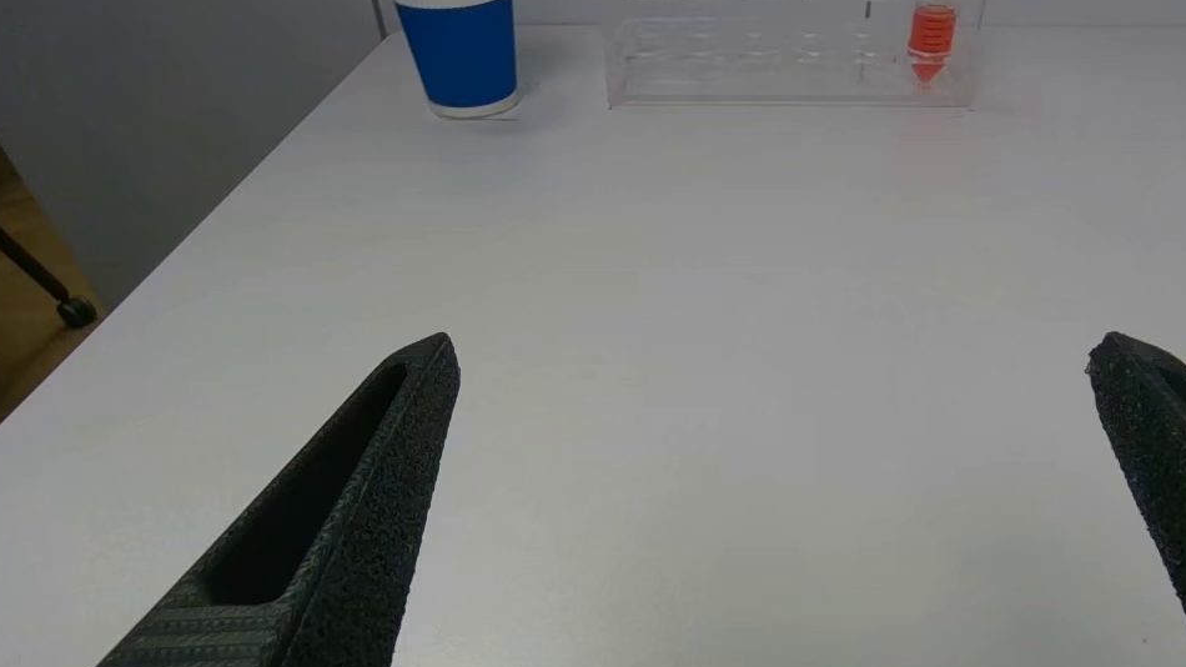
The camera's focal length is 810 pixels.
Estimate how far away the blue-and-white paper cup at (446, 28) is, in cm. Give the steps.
Physical size ≈ 6.5 cm
Edge pixels: (405, 30), (514, 25)
Size in the image = √((514 − 405)² + (30 − 25)²) = 109 px
Distance from the camera = focal length × physical size / size in the image = 810 × 6.5 / 109 = 48.3 cm
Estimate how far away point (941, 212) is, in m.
0.423
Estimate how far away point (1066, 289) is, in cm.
36.7
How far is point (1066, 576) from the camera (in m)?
0.248
